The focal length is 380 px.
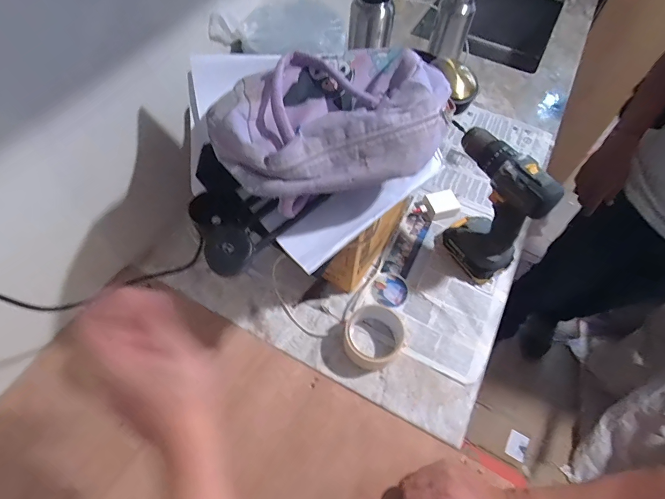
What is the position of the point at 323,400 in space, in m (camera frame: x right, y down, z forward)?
(-0.014, 0.216, 0.545)

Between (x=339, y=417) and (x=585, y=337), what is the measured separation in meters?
1.35

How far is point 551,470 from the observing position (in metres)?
1.28

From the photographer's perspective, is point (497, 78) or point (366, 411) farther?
point (497, 78)

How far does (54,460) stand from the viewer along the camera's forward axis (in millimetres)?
481

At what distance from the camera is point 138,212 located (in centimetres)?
58.8

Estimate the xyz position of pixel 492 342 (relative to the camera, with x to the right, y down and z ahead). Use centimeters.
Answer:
(25.5, 14.7, 60.4)

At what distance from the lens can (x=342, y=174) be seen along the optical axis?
1.184 ft

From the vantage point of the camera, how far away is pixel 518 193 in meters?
0.50

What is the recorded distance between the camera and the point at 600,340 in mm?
1436

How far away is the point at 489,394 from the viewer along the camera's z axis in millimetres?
1415

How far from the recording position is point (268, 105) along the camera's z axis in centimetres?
39.2

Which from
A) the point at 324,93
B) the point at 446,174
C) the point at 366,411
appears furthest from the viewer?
the point at 446,174

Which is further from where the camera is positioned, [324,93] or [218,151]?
[324,93]

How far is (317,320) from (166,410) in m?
0.32

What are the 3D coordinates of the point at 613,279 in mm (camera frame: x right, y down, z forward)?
(775, 81, 1041)

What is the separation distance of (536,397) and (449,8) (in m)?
1.35

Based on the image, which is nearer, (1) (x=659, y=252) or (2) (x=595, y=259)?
(1) (x=659, y=252)

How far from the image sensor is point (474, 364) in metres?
0.58

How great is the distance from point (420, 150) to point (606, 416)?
128.3 centimetres

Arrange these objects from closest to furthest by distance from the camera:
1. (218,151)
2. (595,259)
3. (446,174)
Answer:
(218,151), (446,174), (595,259)

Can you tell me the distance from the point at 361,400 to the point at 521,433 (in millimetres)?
1095

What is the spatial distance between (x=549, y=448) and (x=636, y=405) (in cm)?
35.7
